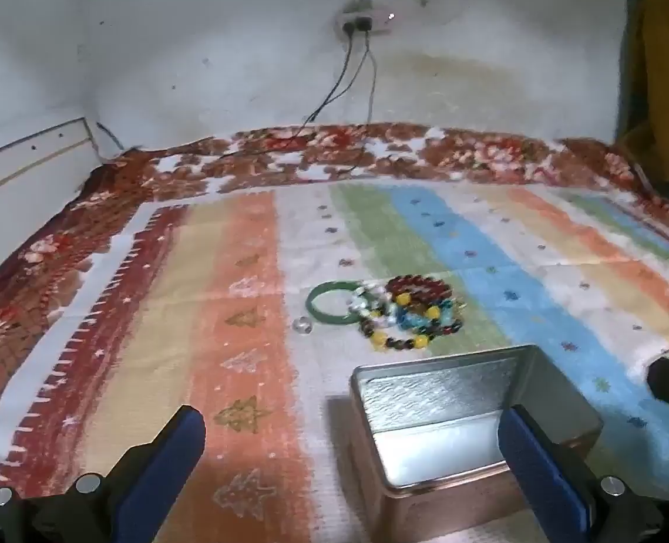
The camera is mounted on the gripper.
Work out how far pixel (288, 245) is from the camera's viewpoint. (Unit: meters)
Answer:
0.546 m.
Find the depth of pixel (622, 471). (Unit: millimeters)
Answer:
Estimated at 179 mm.
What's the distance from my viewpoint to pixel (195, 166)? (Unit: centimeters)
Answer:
Looks like 93.1 cm.
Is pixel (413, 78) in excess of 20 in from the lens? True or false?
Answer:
True.
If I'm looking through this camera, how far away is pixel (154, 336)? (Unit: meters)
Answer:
It's 0.354 m away.
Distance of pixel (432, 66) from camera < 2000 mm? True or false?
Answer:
True.
